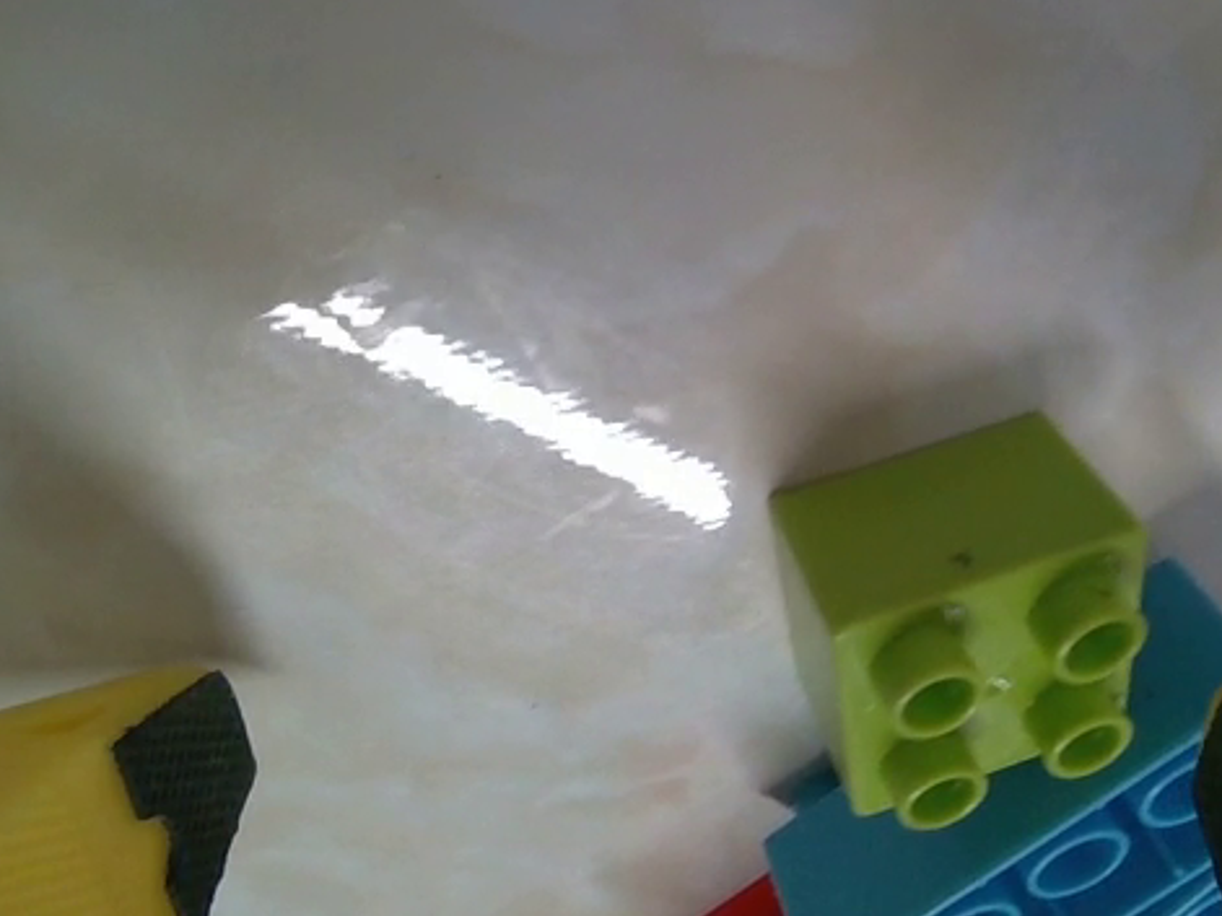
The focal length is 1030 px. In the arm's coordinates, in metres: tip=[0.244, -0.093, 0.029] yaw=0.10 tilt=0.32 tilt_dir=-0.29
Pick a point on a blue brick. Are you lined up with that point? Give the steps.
Blue brick: pixel (1065, 867)
Where the gripper would land: (667, 585)
Error right in the picture ≈ 0.043 m
Error up in the picture ≈ -0.040 m
Picture right, in the arm's axes = (cos(yaw), sin(yaw)) = (cos(0.10), sin(0.10)) = (0.995, 0.100)
Picture up, in the arm's axes = (-sin(yaw), cos(yaw)) = (-0.100, 0.995)
Move = error right * picture right + error up * picture up = 0.043 * (0.995, 0.100) + (-0.040) * (-0.100, 0.995) = (0.047, -0.036) m
New position = tip + move = (0.244, -0.093) + (0.047, -0.036) = (0.291, -0.129) m
Length of the move = sqrt(0.047^2 + (-0.036)^2) = 0.059 m
Lined up (within 0.02 m)? 0.059 >= 0.02, so no
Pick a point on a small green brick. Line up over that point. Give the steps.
Small green brick: pixel (961, 605)
Where the gripper would land: (667, 585)
Error right in the picture ≈ 0.023 m
Error up in the picture ≈ 0.010 m
Picture right, in the arm's axes = (cos(yaw), sin(yaw)) = (cos(0.10), sin(0.10)) = (0.995, 0.100)
Picture up, in the arm's axes = (-sin(yaw), cos(yaw)) = (-0.100, 0.995)
Move = error right * picture right + error up * picture up = 0.023 * (0.995, 0.100) + 0.010 * (-0.100, 0.995) = (0.022, 0.012) m
New position = tip + move = (0.244, -0.093) + (0.022, 0.012) = (0.266, -0.081) m
Length of the move = sqrt(0.022^2 + 0.012^2) = 0.025 m
Lined up before the move (within 0.02 m)? 0.025 >= 0.02, so no
